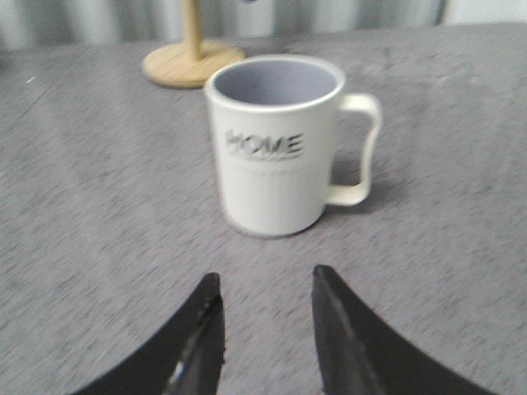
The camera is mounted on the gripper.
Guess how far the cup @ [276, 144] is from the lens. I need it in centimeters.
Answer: 23.1 centimeters
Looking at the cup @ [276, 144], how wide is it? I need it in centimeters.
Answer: 10.4 centimeters
